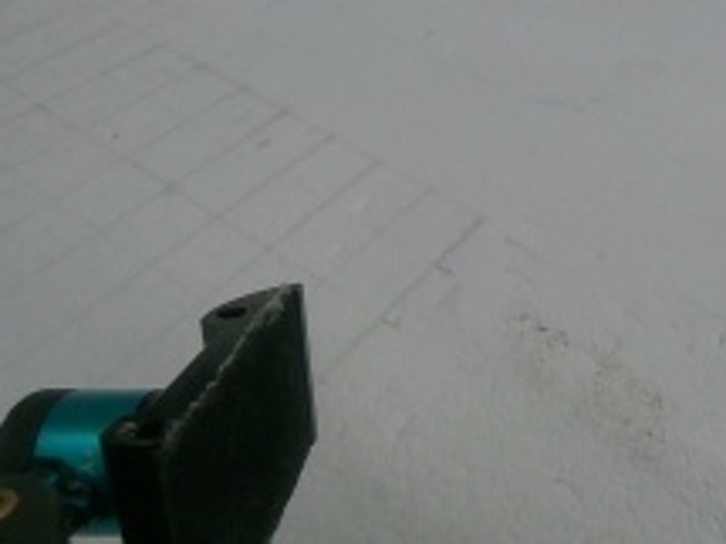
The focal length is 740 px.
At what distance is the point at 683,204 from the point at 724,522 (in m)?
0.106

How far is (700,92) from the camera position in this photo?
10.24 inches

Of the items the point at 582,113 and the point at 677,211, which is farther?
the point at 582,113

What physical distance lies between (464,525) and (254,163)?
0.422ft

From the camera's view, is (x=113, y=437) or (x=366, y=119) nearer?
(x=113, y=437)

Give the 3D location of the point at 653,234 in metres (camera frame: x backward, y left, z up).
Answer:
(-0.212, -0.088, 0.012)

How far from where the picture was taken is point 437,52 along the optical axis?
10.85 inches

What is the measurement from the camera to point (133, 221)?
21.8cm

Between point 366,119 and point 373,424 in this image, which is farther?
point 366,119

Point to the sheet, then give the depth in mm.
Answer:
[592, 386], 177 mm

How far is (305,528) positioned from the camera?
0.512ft

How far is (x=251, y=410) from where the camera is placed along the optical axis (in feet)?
0.288

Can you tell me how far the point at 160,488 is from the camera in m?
0.070

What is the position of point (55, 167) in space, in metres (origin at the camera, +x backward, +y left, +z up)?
(-0.233, 0.087, 0.030)

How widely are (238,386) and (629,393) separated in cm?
12.1

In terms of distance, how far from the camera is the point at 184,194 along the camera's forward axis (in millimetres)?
225

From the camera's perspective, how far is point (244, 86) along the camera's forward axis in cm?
26.0

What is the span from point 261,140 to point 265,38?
58 mm
